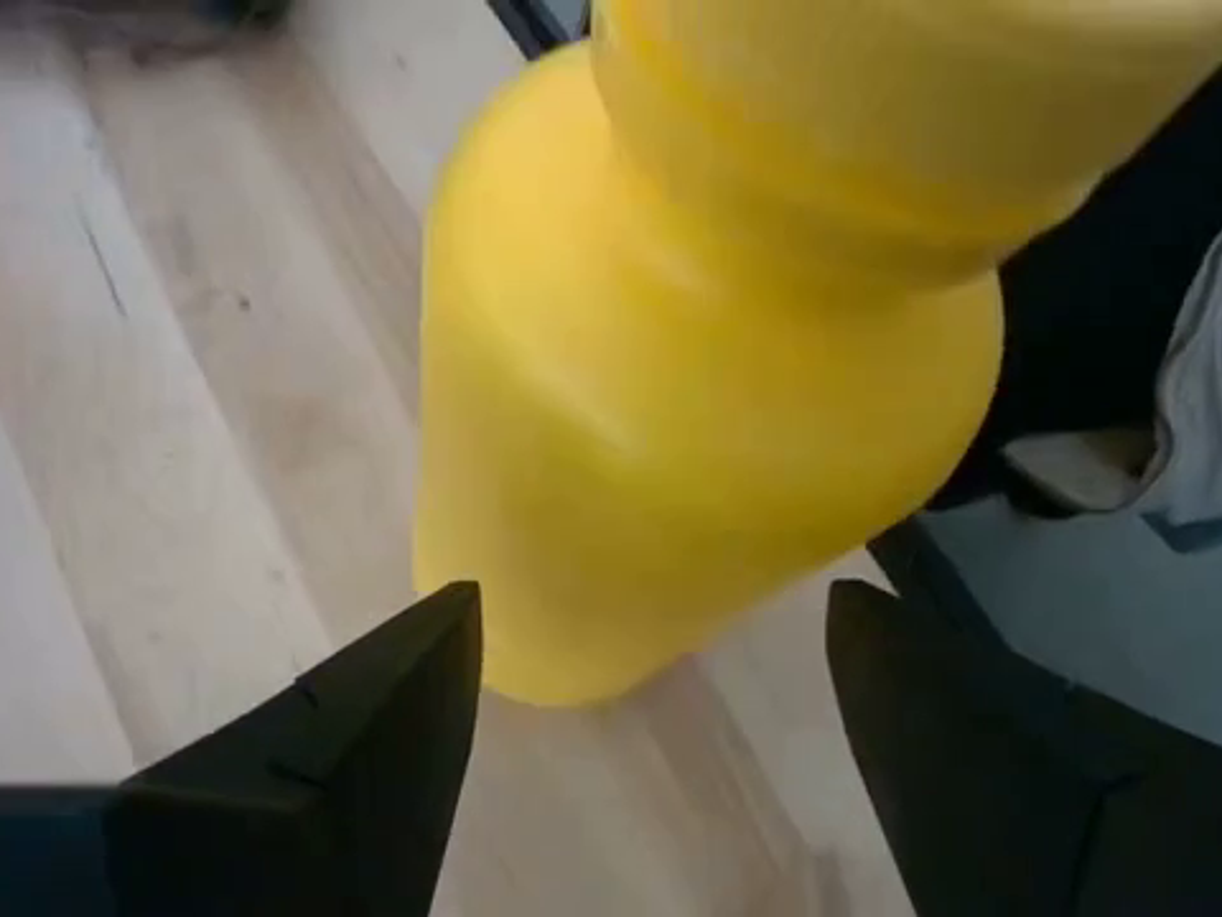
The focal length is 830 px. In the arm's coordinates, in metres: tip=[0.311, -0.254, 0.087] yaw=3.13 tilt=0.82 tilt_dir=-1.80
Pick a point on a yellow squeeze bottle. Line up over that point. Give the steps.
Yellow squeeze bottle: at (747, 187)
Going straight down, the gripper lands at: (663, 609)
Error right in the picture ≈ -0.011 m (as if seen from straight overhead; perspective puts the point's pixel right of the landing spot)
Error up in the picture ≈ 0.016 m
Picture right, in the arm's axes = (cos(yaw), sin(yaw)) = (cos(3.13), sin(3.13)) = (-1.000, 0.012)
Picture up, in the arm's axes = (-sin(yaw), cos(yaw)) = (-0.012, -1.000)
Move = error right × picture right + error up × picture up = -0.011 × (-1.000, 0.012) + 0.016 × (-0.012, -1.000) = (0.011, -0.016) m
New position = tip + move = (0.311, -0.254) + (0.011, -0.016) = (0.322, -0.270) m
Length of the move = √(0.011² + (-0.016)²) = 0.019 m
Lined up before the move (within 0.02 m)? 0.019 < 0.02, so yes
